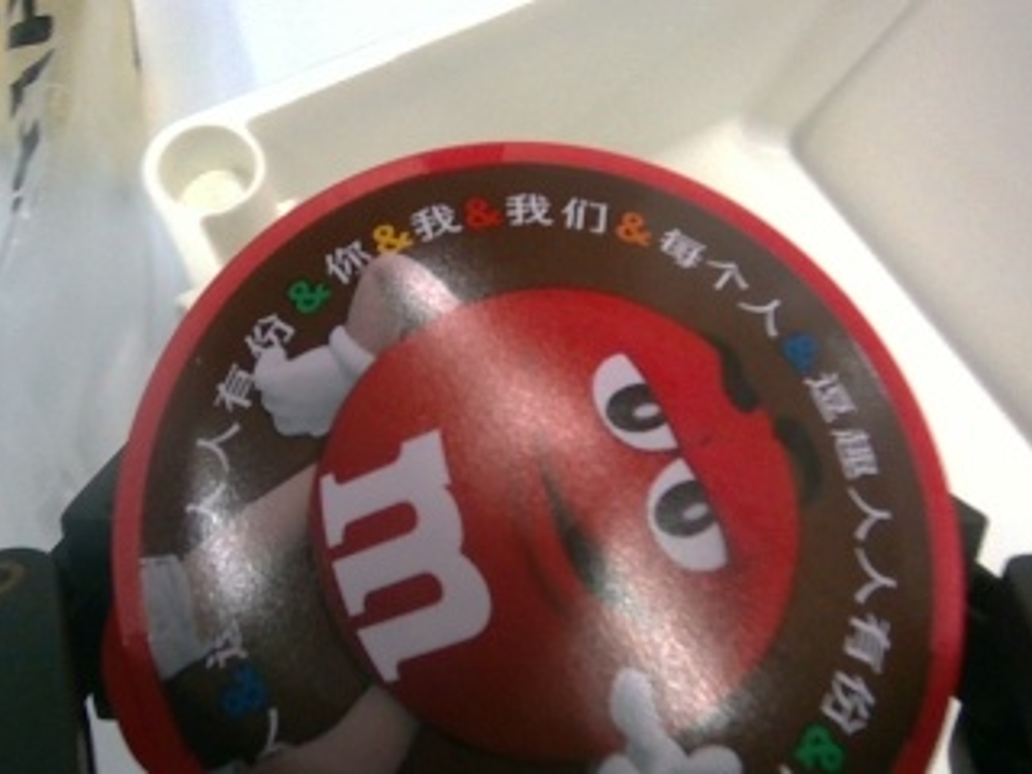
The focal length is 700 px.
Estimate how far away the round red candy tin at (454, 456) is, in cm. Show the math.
Actual size ≈ 5.7 cm
Edges: (125, 454), (935, 461)
Size in pixels = √((935 − 125)² + (461 − 454)²) = 810 px
Distance = focal length × actual size ÷ size in pixels = 700 × 5.7 ÷ 810 = 4.9 cm
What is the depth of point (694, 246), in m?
0.053
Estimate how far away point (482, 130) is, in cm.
14.8
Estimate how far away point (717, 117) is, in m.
0.201
